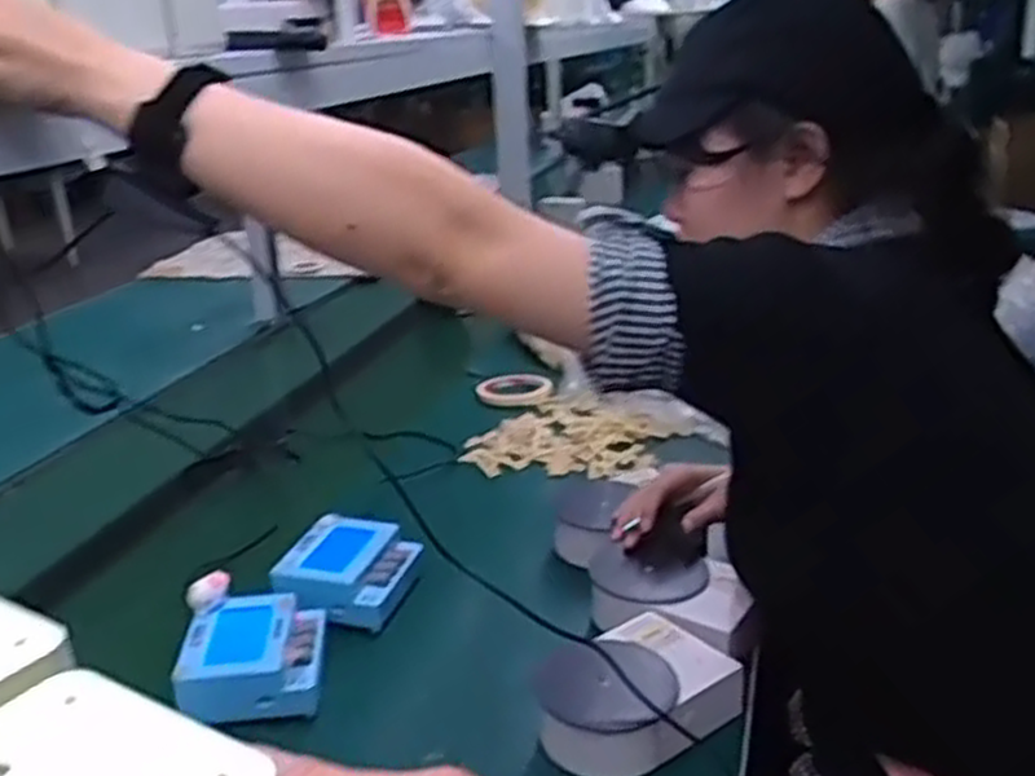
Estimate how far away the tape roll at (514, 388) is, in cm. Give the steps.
Edges: (476, 395), (554, 386)
Actual span ≈ 10.4 cm
Apparent span = √((554 - 476)² + (395 - 386)²) = 79 px
Focal length ≈ 980 px
Depth = focal length · actual span / apparent span = 980 · 10.4 / 79 = 129.0 cm
